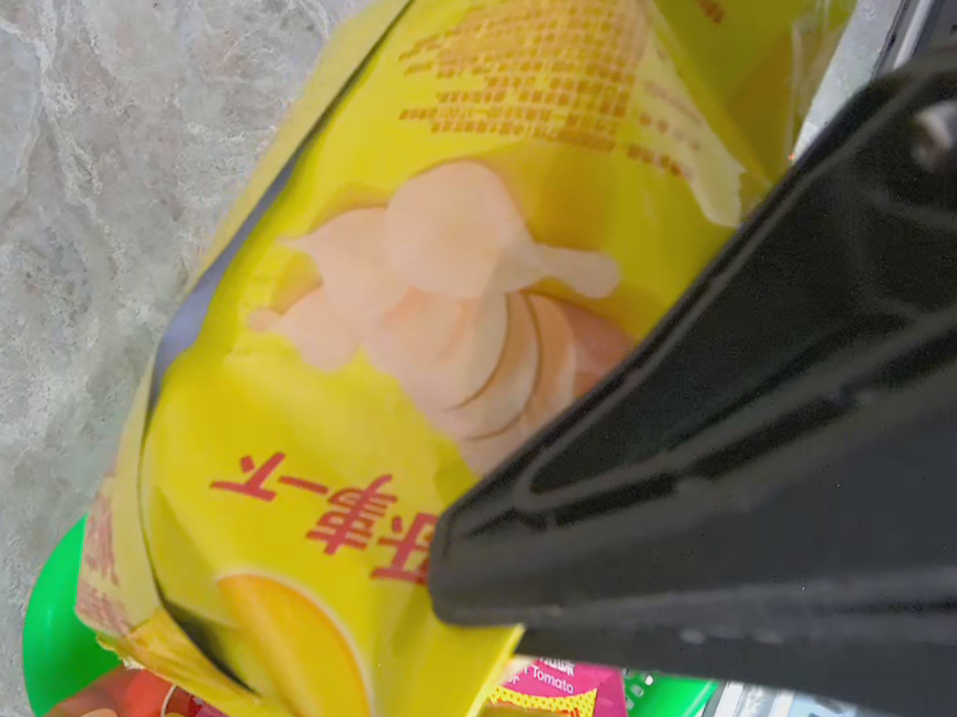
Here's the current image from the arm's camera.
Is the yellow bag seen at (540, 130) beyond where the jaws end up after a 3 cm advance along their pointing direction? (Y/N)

Y.

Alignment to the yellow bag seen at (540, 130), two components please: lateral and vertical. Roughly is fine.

2 cm right; 7 cm up.

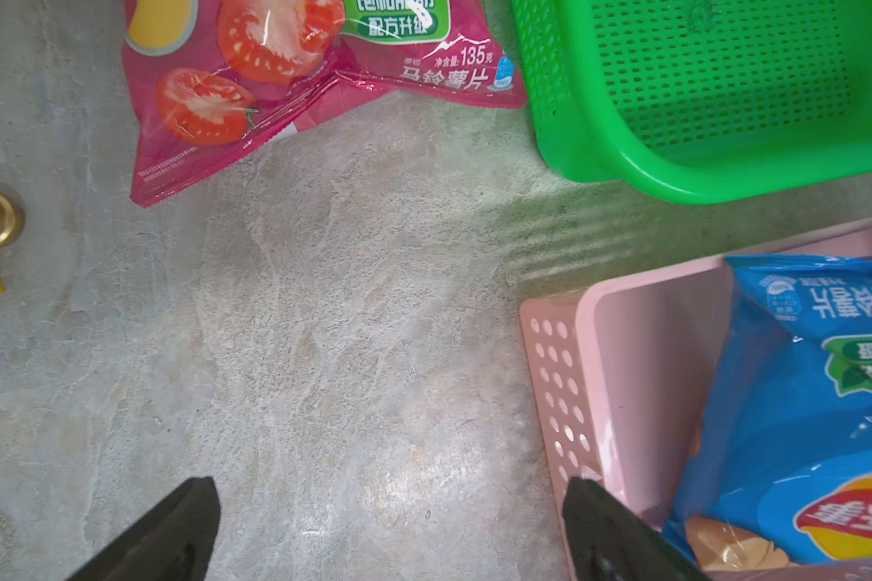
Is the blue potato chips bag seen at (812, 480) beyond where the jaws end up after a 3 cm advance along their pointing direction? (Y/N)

Y.

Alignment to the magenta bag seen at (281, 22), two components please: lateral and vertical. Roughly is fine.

5 cm left; 11 cm up.

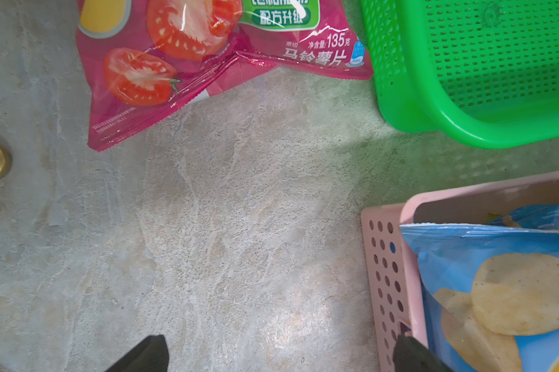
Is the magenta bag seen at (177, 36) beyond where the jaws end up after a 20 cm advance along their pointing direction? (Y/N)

N.

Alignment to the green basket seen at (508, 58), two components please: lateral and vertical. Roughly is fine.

26 cm right; 10 cm up.

